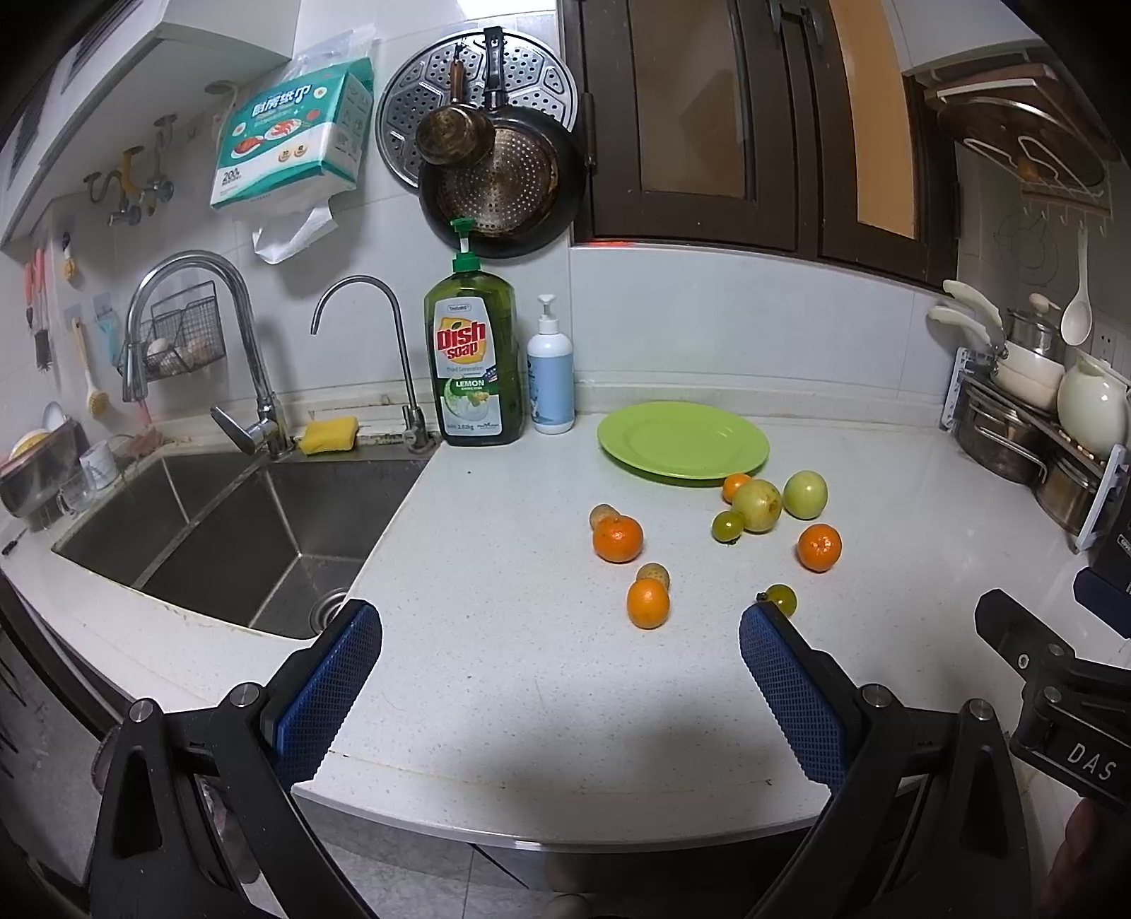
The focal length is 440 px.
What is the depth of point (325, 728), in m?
0.072
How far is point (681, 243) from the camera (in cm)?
58.7
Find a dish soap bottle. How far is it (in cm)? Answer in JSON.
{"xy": [472, 354], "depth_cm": 50.5}
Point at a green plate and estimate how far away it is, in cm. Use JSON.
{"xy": [683, 440], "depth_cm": 55.3}
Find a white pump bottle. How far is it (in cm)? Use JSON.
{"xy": [550, 375], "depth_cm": 54.9}
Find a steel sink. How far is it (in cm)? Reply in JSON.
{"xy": [234, 531], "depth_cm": 54.0}
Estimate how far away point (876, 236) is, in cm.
52.1
